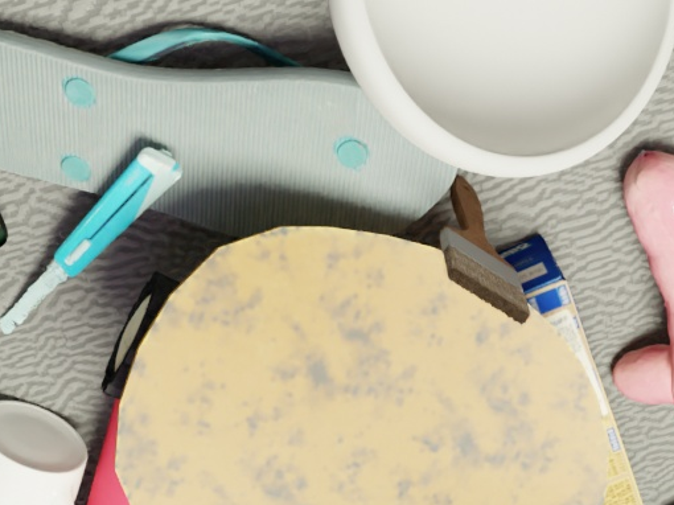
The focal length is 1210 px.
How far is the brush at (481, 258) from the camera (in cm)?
60.3
